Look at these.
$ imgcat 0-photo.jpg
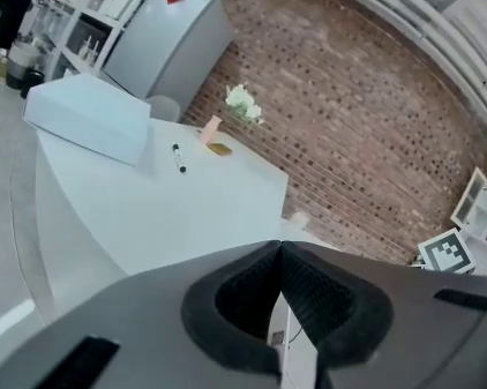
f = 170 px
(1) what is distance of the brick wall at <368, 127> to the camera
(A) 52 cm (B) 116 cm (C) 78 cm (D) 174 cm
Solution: (B) 116 cm
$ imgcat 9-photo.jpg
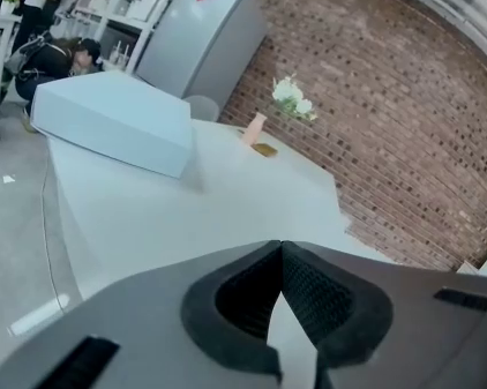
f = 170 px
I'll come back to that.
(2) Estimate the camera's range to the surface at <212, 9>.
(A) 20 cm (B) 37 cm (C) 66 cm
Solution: (C) 66 cm
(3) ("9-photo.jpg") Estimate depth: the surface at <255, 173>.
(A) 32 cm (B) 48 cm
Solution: (B) 48 cm
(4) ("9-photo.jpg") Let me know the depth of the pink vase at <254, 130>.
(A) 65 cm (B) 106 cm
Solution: (A) 65 cm
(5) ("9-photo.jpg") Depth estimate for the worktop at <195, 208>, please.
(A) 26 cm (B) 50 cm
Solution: (A) 26 cm
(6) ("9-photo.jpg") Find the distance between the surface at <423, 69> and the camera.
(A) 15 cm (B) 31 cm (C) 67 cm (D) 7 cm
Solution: (C) 67 cm
